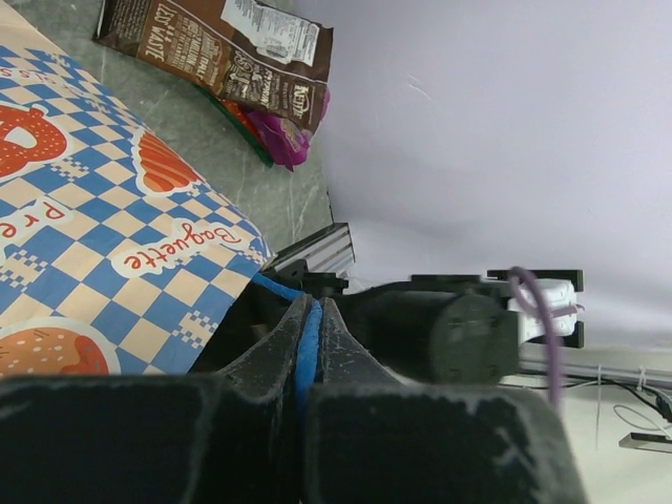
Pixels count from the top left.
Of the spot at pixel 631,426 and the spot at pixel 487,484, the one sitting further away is the spot at pixel 631,426.
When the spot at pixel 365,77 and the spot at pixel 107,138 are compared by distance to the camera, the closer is the spot at pixel 107,138.
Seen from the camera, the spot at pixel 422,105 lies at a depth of 762mm.
